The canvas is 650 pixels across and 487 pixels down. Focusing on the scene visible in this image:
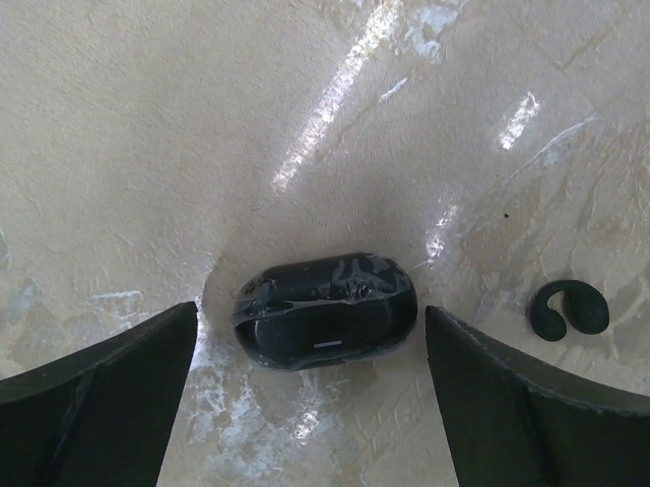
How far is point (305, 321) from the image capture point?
0.438ft

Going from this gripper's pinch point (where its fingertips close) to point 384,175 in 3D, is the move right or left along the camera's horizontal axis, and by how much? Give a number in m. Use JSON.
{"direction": "right", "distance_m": 0.028}

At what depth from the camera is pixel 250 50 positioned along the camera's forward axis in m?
0.143

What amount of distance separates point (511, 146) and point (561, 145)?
19 mm

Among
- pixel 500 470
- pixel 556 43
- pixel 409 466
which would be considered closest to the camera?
pixel 500 470

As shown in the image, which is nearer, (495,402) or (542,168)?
(495,402)

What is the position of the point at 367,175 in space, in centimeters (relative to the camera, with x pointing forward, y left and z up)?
(15.0, -1.3, 2.7)

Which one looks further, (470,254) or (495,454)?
(470,254)

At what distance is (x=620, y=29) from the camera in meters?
0.141

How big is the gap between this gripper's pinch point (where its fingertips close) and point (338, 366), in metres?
0.031

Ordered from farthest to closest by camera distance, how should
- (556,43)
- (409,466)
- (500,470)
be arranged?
(409,466) → (556,43) → (500,470)

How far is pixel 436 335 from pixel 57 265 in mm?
148

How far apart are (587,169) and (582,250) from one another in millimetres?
31

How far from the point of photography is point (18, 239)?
15.5 centimetres

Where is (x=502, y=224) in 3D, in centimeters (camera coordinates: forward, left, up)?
(15.3, -6.6, 0.8)

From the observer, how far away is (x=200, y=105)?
146 millimetres

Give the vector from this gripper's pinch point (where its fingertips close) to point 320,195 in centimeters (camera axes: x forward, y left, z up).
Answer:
(0.3, -0.4, 4.4)

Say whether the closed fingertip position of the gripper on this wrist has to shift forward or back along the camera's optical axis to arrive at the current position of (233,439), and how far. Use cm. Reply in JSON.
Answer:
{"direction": "forward", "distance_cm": 2.0}

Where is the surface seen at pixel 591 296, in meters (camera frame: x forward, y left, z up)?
(0.147, -0.098, -0.019)

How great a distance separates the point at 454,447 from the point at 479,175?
0.095m

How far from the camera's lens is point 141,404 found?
101 mm

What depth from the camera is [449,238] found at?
0.504 ft

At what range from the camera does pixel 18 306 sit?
160 millimetres

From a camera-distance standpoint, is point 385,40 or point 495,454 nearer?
point 495,454

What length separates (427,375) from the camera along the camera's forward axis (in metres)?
0.163

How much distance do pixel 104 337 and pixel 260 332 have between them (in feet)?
0.245

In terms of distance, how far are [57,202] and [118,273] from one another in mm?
36
